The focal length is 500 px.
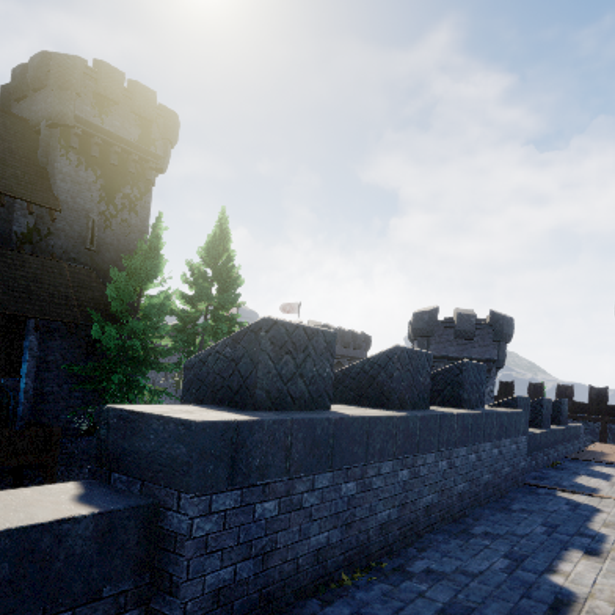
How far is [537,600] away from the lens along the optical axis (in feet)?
15.8

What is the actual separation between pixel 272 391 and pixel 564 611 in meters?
3.61

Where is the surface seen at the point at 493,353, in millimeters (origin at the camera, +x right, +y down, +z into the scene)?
(13082, 3415, 34792)

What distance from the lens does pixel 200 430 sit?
3651mm

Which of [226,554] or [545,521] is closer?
[226,554]

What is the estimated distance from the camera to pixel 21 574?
2.93m

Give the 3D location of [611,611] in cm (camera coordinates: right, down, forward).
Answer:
(301, 302, 465)

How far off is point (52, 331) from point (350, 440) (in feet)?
75.2

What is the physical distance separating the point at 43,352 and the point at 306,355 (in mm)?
22160

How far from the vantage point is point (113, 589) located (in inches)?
134

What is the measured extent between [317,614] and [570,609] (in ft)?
8.40

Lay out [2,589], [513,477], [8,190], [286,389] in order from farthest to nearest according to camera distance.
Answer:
[8,190], [513,477], [286,389], [2,589]

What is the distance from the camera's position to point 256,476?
411 centimetres

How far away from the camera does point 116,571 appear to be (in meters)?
3.41

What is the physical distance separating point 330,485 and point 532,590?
97.0 inches

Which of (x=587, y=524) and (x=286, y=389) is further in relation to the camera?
(x=587, y=524)

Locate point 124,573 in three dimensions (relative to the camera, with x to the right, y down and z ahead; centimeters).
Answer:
(-130, 191, 346)

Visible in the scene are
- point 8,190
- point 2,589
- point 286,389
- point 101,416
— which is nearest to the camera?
point 2,589

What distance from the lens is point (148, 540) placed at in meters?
3.62

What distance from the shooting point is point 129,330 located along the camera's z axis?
75.9ft

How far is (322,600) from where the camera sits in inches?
178

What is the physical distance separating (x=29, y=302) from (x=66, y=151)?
31.7 feet

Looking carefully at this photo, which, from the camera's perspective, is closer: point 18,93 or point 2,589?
point 2,589
